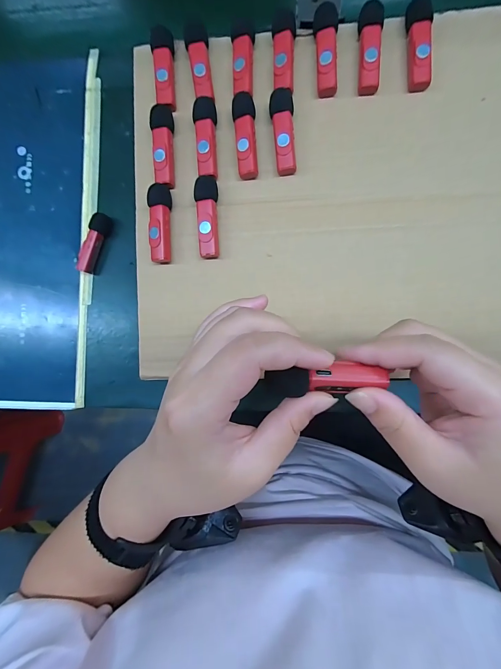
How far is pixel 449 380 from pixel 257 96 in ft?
0.88

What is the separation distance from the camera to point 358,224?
26.0 cm

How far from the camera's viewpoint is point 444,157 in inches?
10.14

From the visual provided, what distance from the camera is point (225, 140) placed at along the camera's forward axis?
26.8 centimetres

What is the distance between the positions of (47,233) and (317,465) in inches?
15.81

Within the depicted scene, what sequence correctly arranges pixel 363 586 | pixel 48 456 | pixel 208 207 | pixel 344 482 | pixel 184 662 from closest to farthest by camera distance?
pixel 184 662, pixel 363 586, pixel 208 207, pixel 344 482, pixel 48 456

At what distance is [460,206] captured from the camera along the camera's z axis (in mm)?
255

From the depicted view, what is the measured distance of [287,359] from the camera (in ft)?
0.46

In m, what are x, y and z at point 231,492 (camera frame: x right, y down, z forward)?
(-0.009, 0.078, 0.154)

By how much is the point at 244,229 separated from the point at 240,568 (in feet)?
0.84

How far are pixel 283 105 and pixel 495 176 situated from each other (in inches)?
7.17

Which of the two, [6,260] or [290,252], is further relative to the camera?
[6,260]

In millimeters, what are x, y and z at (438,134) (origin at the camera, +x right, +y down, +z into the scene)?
(154, -164, 256)

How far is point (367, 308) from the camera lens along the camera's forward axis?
0.857ft

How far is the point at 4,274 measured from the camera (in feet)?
1.16

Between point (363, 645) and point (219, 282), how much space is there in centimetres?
25.7

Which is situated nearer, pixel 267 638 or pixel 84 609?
pixel 267 638

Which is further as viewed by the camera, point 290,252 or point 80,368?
point 80,368

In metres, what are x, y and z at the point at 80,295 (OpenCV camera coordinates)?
(-0.188, -0.043, 0.345)

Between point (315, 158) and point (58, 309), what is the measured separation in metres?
0.30

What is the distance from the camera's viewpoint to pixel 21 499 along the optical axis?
997mm

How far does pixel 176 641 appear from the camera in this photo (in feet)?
0.58

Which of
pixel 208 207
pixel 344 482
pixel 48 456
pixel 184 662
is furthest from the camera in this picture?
pixel 48 456
